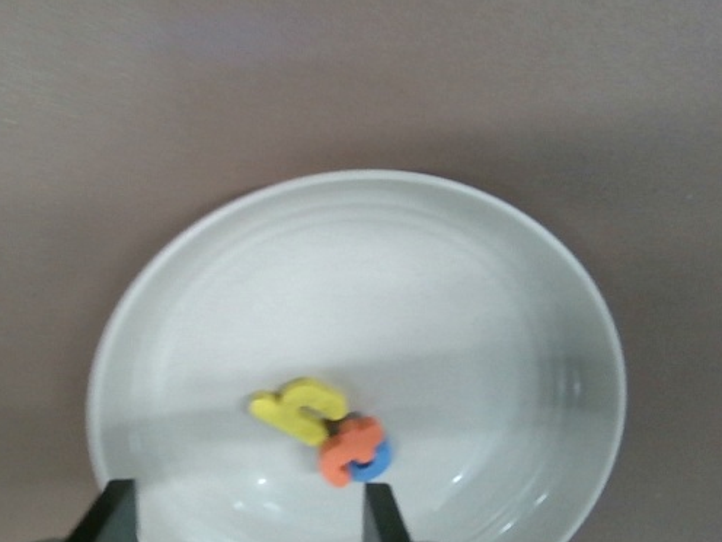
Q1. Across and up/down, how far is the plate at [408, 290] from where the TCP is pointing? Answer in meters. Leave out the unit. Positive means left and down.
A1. (-0.055, -0.059)

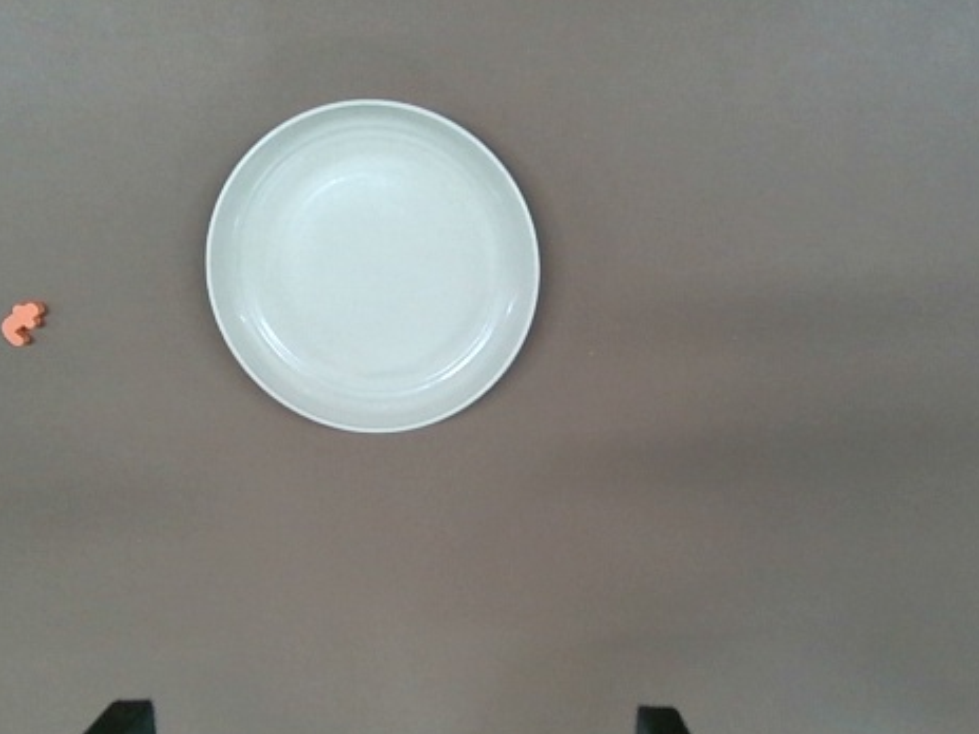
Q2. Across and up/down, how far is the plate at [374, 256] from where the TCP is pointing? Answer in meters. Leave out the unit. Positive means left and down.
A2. (+0.036, -0.125)

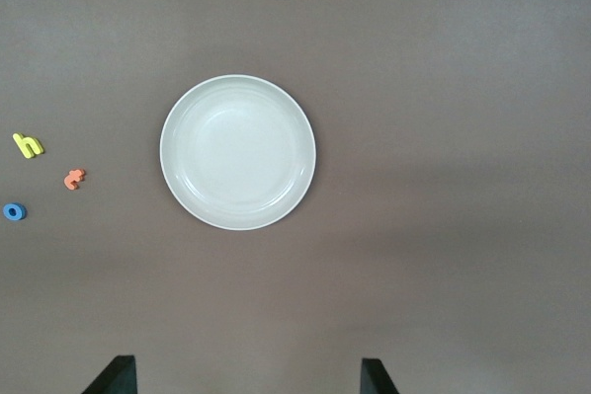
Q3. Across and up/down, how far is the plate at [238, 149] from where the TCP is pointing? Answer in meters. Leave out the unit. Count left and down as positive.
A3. (+0.037, -0.122)

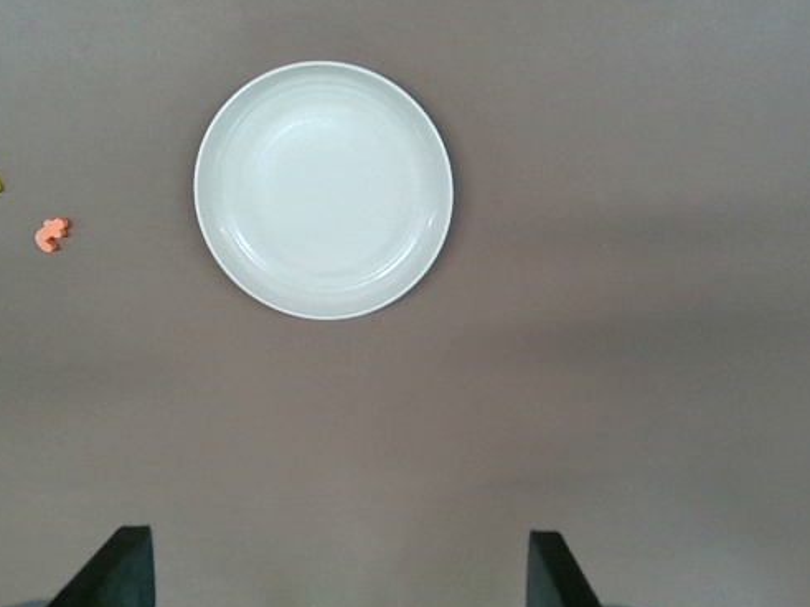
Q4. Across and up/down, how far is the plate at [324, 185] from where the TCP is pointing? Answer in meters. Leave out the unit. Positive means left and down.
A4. (+0.037, -0.120)

